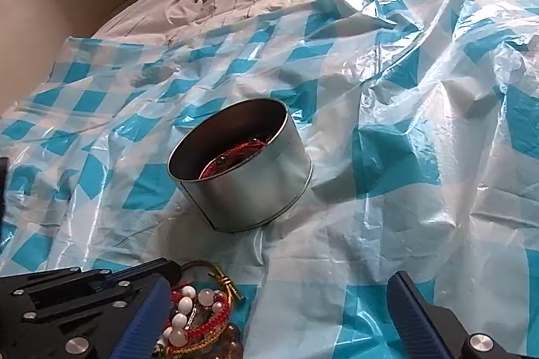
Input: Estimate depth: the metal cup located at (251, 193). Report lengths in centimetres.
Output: 21 cm
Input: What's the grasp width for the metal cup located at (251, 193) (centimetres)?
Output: 9 cm
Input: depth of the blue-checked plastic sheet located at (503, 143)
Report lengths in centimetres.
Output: 15 cm
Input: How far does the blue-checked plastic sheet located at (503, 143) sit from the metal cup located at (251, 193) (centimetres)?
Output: 16 cm
